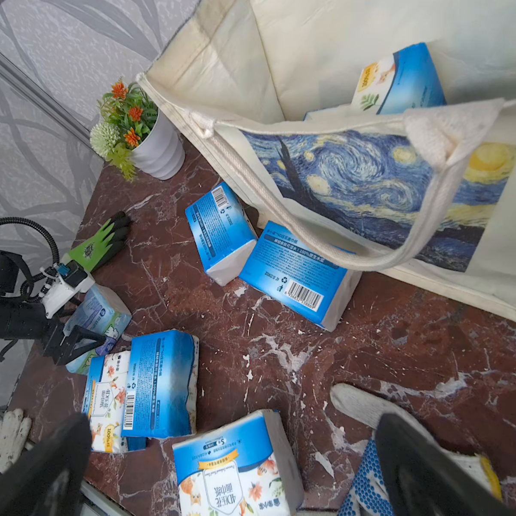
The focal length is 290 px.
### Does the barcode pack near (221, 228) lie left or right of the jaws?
left

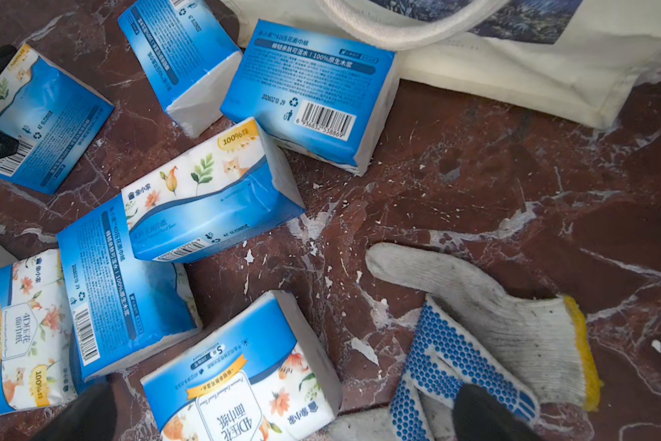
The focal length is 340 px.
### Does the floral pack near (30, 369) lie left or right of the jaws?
left

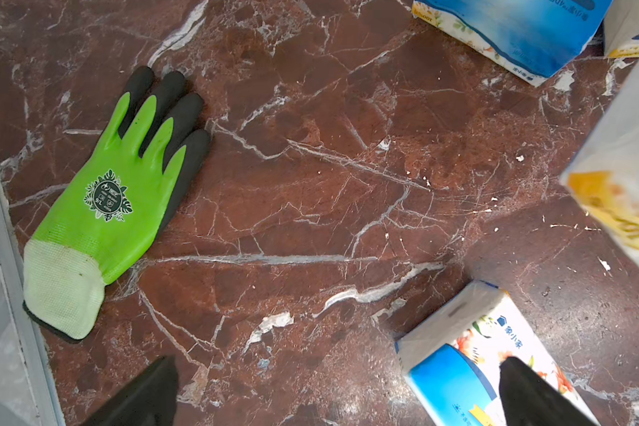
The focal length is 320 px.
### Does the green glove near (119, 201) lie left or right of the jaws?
left

